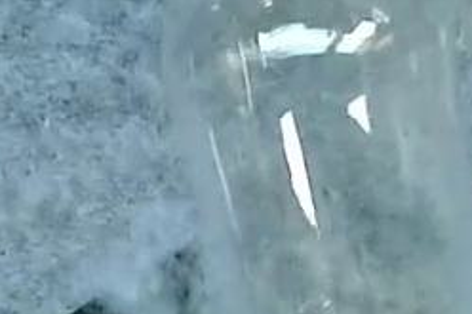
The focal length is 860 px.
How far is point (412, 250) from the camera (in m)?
0.156
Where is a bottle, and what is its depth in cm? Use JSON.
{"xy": [305, 52], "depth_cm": 14.2}
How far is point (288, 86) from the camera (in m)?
0.145
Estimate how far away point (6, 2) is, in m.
0.142
